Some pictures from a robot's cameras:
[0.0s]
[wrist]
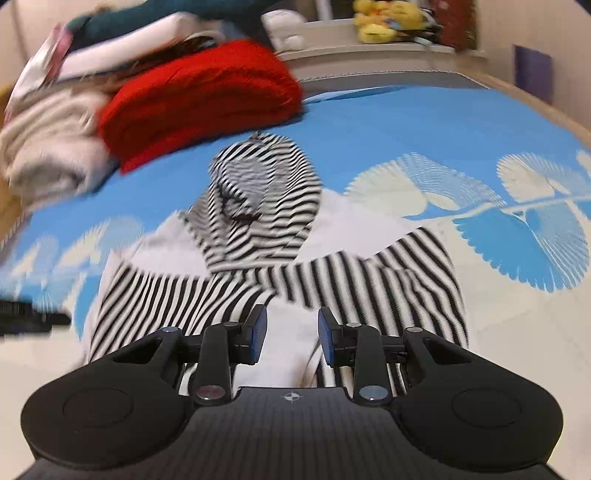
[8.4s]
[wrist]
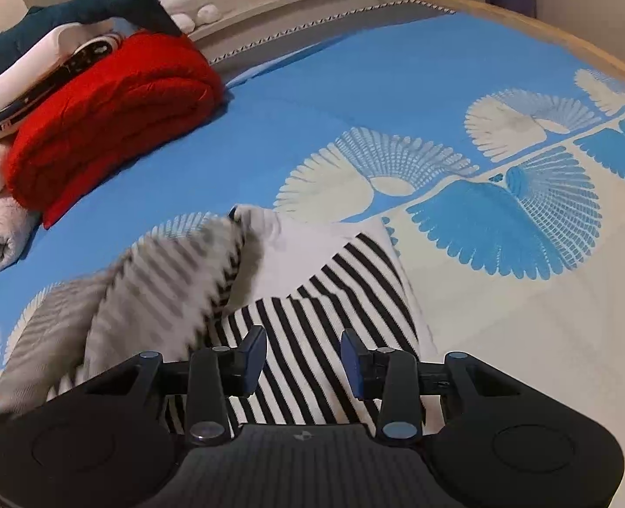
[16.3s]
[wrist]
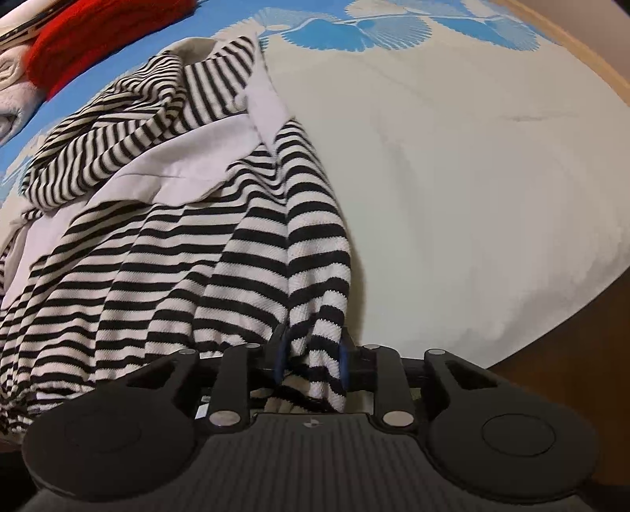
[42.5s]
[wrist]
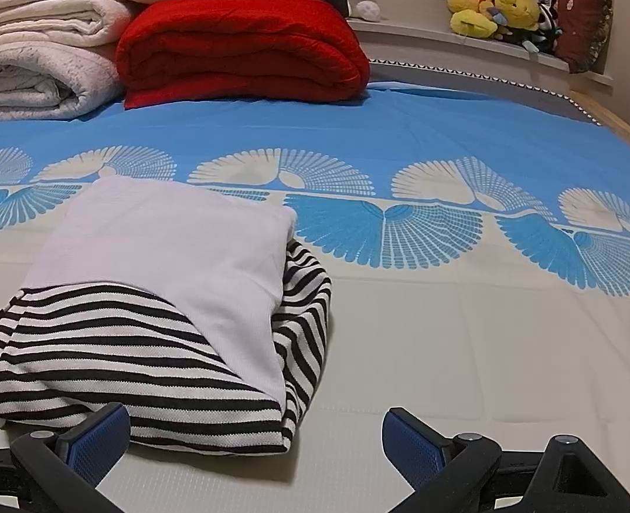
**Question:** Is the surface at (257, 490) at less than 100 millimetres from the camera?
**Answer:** nope

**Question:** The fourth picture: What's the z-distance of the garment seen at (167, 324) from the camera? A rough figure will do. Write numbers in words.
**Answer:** two hundred ninety-seven millimetres

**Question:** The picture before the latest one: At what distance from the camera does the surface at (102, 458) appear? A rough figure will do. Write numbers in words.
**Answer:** thirty-six millimetres

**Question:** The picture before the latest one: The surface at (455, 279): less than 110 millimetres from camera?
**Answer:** nope

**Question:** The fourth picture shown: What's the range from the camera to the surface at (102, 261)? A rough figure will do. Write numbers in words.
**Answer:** three hundred thirty-four millimetres

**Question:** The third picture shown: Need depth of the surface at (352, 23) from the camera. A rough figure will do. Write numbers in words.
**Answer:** three hundred seventy-four millimetres

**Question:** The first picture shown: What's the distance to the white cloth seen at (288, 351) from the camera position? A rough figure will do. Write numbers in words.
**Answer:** two hundred forty-five millimetres

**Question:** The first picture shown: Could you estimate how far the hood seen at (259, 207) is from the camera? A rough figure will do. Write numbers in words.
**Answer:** three hundred ninety-eight millimetres

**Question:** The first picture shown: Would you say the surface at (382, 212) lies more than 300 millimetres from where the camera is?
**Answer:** yep

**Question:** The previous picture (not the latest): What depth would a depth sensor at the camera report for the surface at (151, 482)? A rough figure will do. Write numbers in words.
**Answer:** thirty-five millimetres

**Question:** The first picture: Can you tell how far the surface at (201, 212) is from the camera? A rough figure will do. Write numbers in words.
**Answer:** four hundred thirty-four millimetres

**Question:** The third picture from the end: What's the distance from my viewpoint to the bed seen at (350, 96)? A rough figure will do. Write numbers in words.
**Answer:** five hundred thirty-three millimetres

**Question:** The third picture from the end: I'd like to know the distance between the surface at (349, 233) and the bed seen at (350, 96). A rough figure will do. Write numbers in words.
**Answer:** three hundred twenty-two millimetres

